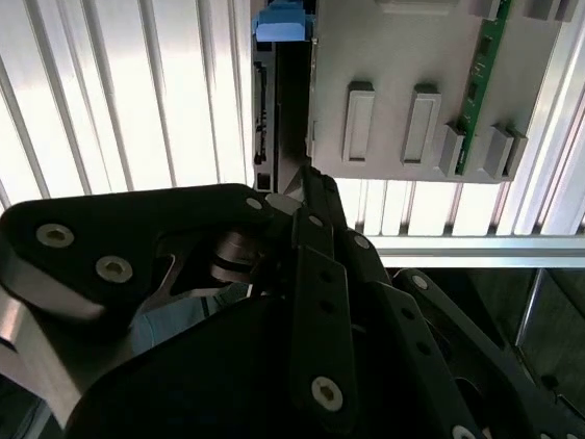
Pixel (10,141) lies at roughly 0.33 m from the camera.
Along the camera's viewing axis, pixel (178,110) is 0.32 m out.
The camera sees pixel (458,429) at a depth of 0.07 m.
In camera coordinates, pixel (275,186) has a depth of 0.18 m.
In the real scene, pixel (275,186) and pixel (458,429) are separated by 0.12 m, point to point.
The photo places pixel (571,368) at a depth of 1.53 m.
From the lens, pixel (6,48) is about 0.29 m away.
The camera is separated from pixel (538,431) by 0.08 m.
